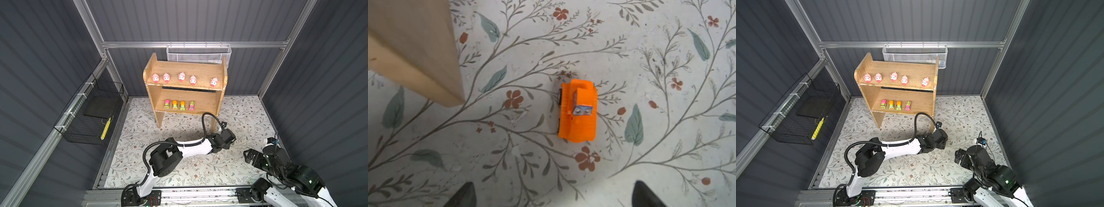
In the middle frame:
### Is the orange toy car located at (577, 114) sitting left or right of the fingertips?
right

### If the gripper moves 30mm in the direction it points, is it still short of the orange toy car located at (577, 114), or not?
Yep.

